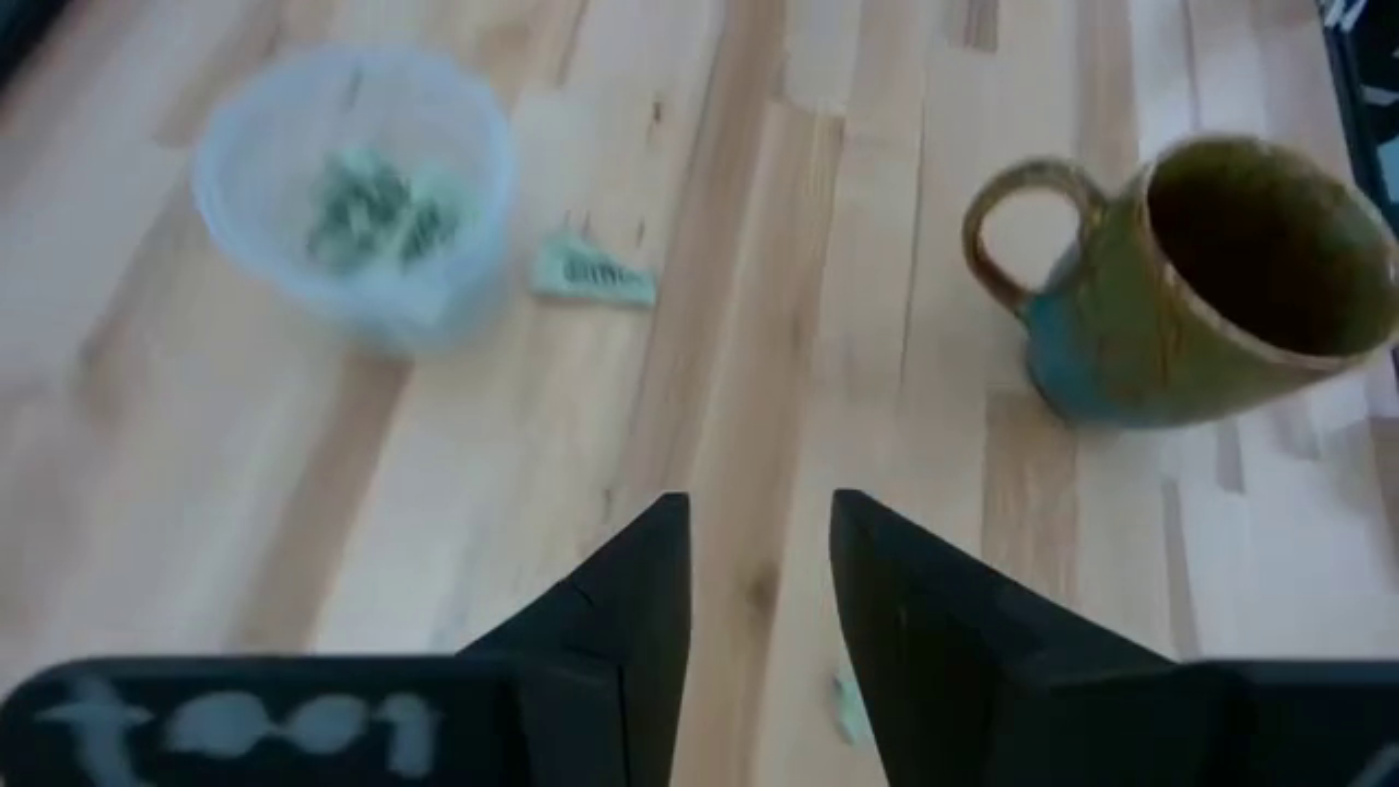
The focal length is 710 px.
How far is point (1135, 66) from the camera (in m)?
0.437
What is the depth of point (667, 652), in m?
0.076
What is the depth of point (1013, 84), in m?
0.416
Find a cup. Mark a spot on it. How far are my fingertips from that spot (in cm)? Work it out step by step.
Where the fingertips would meet: at (770, 525), depth: about 11.0 cm
Cup: at (1284, 283), depth: about 28.2 cm
Ahead = object depth - fingertip depth = 28.2 - 11.0 = 17.2 cm
Right of the fingertips: about 22.3 cm
Down from the fingertips: about -6.7 cm
Distance = sqrt(ahead^2 + right^2 + down^2) = sqrt(17.2^2 + 22.3^2 + (-6.7)^2) = 28.9 cm
